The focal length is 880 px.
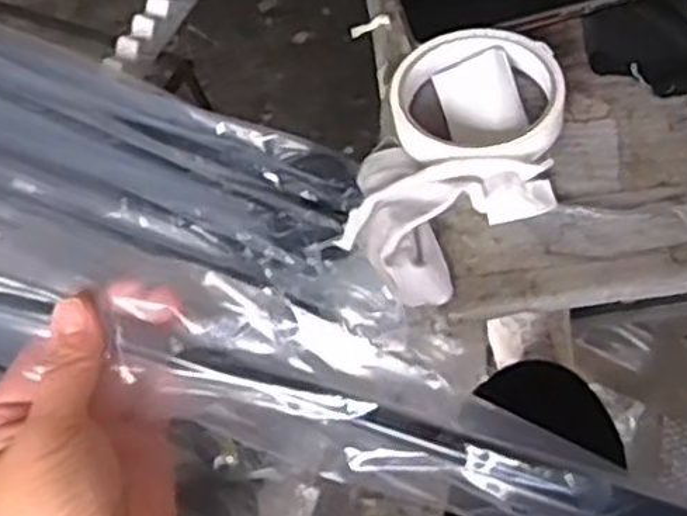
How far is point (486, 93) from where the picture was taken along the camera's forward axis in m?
0.444

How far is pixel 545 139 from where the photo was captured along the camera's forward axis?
1.392 feet

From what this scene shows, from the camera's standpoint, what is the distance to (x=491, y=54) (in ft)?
1.473

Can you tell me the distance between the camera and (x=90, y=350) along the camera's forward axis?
1.152 ft

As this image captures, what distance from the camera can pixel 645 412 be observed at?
1086 millimetres

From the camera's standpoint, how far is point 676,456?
3.500ft

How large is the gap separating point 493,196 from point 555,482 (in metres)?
0.150

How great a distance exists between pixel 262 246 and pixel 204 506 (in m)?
0.200

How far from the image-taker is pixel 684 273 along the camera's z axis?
15.63 inches

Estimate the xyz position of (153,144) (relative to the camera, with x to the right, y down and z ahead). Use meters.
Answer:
(-0.149, -0.096, 0.757)

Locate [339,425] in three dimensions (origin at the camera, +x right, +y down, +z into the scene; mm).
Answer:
(2, 62, 340)

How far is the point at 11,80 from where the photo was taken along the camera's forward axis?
32.25 inches

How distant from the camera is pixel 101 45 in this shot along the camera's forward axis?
0.883 m

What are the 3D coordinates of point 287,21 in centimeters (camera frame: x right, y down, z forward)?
(-8.3, -39.8, 148.8)
